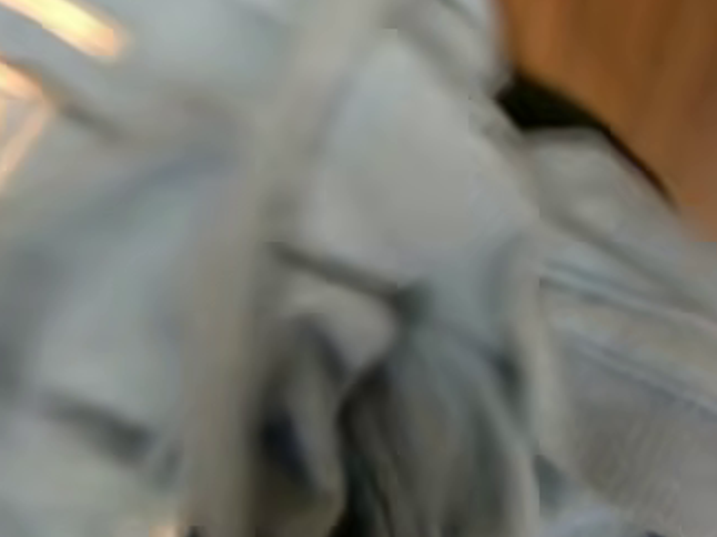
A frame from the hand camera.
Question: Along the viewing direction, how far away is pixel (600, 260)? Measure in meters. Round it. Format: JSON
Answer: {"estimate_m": 0.12}

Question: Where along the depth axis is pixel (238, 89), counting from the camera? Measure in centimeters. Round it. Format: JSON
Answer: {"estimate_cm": 12}

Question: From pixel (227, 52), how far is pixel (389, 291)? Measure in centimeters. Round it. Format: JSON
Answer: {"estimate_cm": 5}

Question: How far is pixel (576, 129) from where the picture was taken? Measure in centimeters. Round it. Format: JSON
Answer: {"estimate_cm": 13}

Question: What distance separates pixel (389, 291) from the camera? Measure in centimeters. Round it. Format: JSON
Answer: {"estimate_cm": 12}

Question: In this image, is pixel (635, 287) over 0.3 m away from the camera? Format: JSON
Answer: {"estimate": false}

